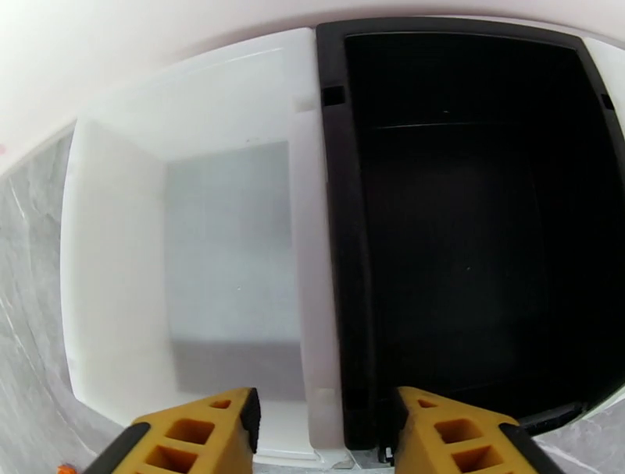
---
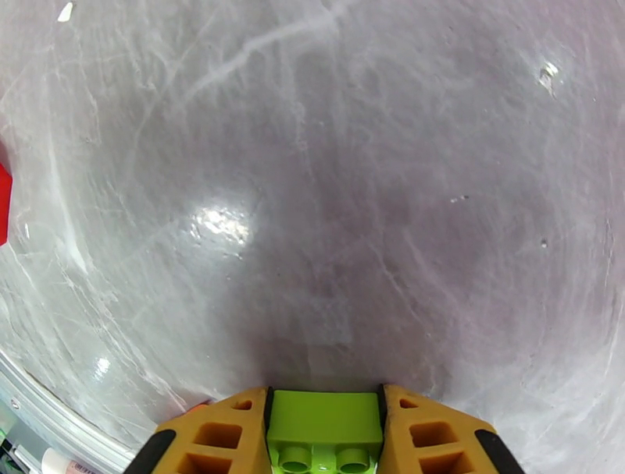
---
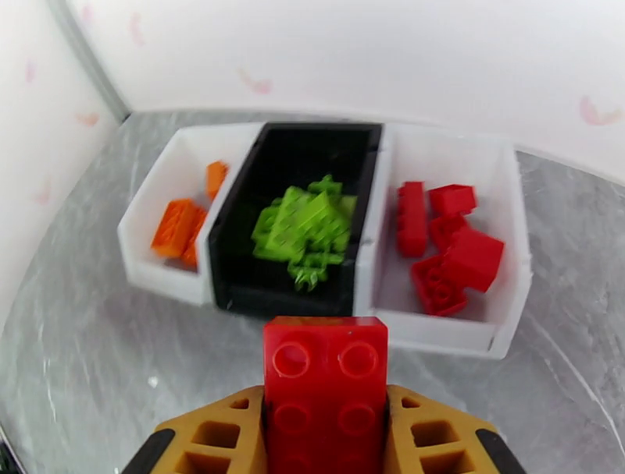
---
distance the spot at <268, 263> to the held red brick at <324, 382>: 24.4 centimetres.
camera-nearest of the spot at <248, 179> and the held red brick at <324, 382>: The held red brick at <324, 382>.
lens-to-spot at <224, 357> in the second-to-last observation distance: 8.9 centimetres.
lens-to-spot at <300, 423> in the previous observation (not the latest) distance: 7.4 centimetres.
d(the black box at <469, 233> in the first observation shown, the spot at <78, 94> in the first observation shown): 32.7 centimetres.
